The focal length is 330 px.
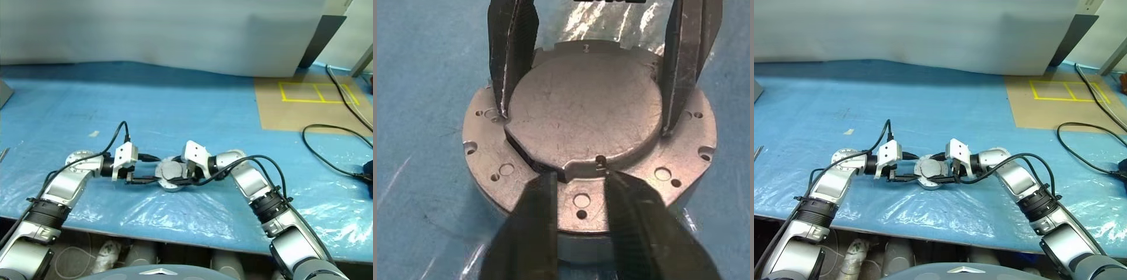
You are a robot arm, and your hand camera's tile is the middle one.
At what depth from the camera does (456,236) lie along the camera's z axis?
0.138 metres

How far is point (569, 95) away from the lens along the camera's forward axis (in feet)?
0.386

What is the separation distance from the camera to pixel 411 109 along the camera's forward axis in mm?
181

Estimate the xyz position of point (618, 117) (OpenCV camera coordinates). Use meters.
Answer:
(0.019, -0.008, 0.111)

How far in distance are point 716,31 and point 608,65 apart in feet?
0.121

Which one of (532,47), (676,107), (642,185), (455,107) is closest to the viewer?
(642,185)

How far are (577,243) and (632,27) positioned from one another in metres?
0.169

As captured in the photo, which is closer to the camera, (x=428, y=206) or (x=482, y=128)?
(x=482, y=128)

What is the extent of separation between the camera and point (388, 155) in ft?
0.534

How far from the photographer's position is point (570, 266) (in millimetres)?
129

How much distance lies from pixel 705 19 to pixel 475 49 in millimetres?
146

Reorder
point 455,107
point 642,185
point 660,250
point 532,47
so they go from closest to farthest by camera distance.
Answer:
point 660,250 → point 642,185 → point 532,47 → point 455,107

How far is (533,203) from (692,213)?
3.59 inches

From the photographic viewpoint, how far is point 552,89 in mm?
120

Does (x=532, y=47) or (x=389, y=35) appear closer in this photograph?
(x=532, y=47)

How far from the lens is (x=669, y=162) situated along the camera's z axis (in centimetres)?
10.7

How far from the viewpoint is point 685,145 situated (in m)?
0.110

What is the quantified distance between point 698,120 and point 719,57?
0.110m

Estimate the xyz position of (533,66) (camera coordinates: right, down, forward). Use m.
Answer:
(-0.012, -0.030, 0.136)

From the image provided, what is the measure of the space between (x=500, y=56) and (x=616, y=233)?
75mm

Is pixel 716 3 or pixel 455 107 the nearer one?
pixel 716 3

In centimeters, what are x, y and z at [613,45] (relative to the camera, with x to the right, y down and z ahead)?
(2.1, -3.9, 13.8)

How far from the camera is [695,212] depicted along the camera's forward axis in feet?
0.474
